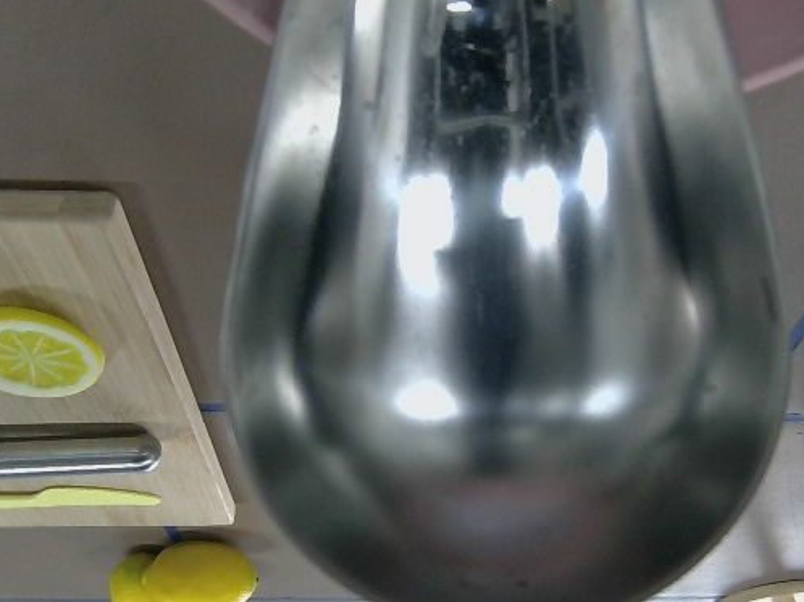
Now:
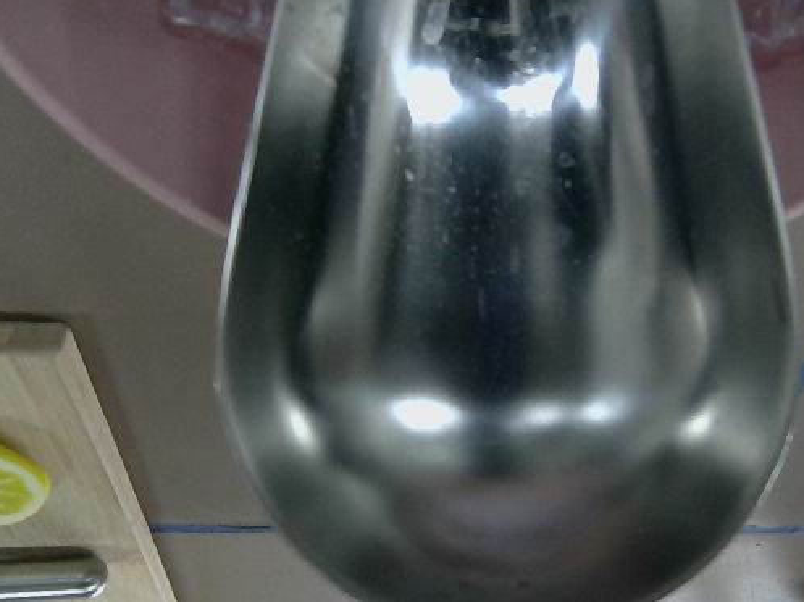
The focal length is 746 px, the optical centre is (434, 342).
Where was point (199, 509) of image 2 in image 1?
hidden
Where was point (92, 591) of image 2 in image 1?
[147, 465]
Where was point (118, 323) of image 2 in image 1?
[166, 192]
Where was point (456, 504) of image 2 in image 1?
moved
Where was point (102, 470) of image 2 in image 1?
[154, 345]
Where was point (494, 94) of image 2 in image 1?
out of view
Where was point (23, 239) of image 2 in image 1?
[70, 100]
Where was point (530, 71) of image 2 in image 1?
out of view
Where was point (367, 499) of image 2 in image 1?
moved
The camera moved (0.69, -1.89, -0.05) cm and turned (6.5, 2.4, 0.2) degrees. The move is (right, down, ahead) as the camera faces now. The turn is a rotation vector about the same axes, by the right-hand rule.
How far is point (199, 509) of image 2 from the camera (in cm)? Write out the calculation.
In image 1: hidden, so can't triangulate
Estimated depth ≈ 43.1 cm
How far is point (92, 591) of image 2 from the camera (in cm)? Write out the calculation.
In image 1: (147, 465)
Lens distortion: small
With the camera's turn undone = (147, 465) rotated by (-6.5, -2.4, -0.2) degrees = (103, 558)
Parallax in y = 558 − 591 = -33 px
Pixels from centre = 558 − 342 = 216 px
Depth = (focal length × move down − pixels from centre × move ahead) ÷ parallax = (746 × (-1.89) − 216 × (-0.05)) ÷ (-33) = (-1409.94 − (-10.8)) ÷ (-33) = -1399.14 ÷ (-33) = 42.4 cm
